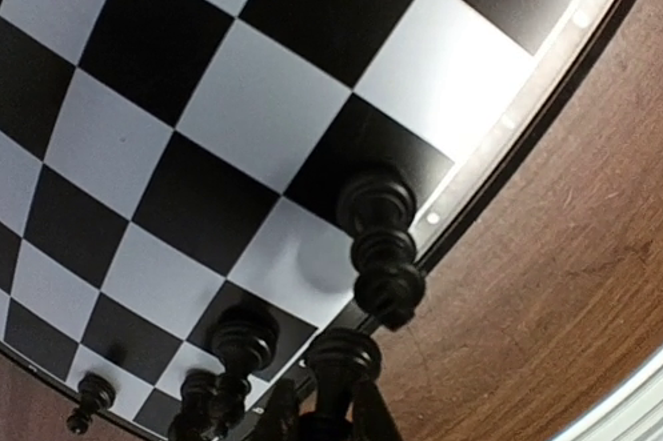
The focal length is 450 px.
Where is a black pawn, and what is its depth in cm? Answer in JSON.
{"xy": [98, 393], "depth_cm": 14.0}
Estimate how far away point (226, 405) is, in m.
0.103
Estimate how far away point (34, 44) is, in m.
0.100
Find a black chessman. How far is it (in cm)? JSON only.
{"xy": [376, 211], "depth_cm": 10.1}
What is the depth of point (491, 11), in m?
0.094
